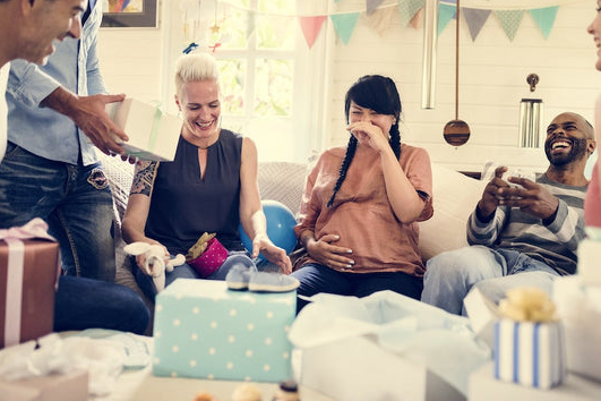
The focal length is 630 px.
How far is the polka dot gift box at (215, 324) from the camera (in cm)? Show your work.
Edges: (153, 325), (291, 325)
True size: about 24.8 cm
Apparent size = 291 - 153 = 138 px
Distance from the camera = focal length * true size / apparent size = 630 * 24.8 / 138 = 113.2 cm
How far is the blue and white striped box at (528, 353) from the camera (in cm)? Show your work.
Edges: (492, 353), (564, 353)
True size: about 9.9 cm
Apparent size = 564 - 492 = 72 px
Distance from the camera = focal length * true size / apparent size = 630 * 9.9 / 72 = 86.6 cm
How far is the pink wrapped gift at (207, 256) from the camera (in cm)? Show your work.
Edges: (192, 268), (221, 242)
True size: about 12.0 cm
Apparent size = sqrt((221 - 192)^2 + (268 - 242)^2) = 39 px
Distance from the camera = focal length * true size / apparent size = 630 * 12.0 / 39 = 193.8 cm
